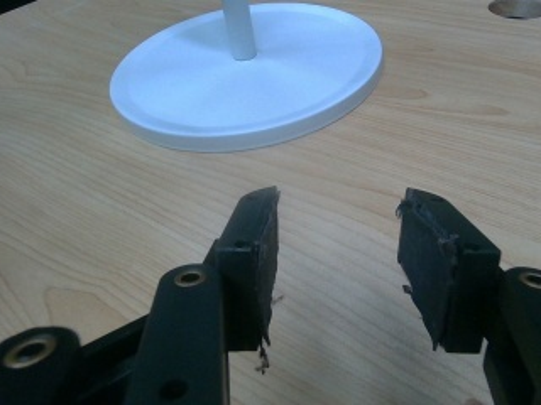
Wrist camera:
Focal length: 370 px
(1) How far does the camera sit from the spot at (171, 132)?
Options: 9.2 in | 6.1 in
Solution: 9.2 in
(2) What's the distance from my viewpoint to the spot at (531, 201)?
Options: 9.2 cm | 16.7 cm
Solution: 16.7 cm
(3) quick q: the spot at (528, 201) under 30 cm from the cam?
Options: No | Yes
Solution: Yes
